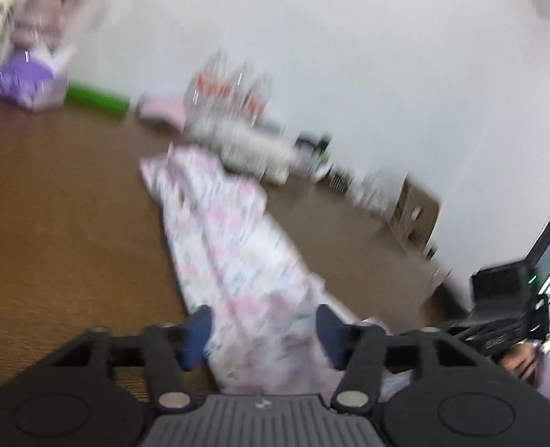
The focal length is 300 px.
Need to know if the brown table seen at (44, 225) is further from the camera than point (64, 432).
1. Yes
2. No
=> 1
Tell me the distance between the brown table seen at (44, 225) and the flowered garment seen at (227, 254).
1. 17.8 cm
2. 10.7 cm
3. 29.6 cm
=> 1
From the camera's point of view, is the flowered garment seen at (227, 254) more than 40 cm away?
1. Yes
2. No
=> 2
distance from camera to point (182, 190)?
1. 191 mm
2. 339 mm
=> 2
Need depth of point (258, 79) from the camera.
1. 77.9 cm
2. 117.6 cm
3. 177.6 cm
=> 1
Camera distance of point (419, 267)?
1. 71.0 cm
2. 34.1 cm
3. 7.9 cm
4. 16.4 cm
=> 1
